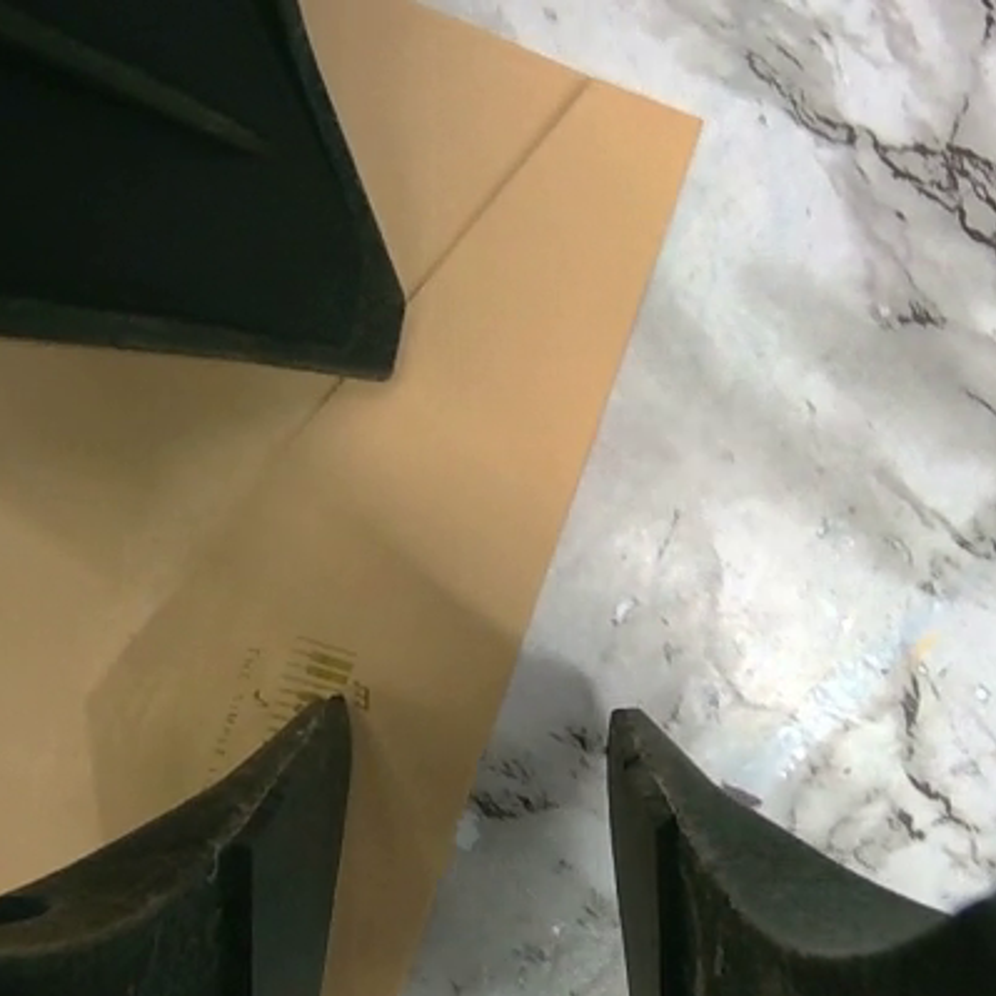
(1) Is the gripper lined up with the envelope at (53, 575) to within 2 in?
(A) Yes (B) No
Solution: (B) No
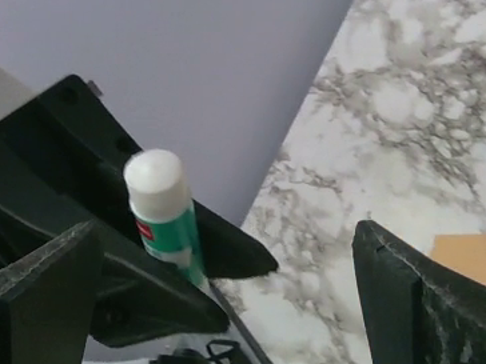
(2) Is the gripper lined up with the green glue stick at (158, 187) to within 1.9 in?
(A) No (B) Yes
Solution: (B) Yes
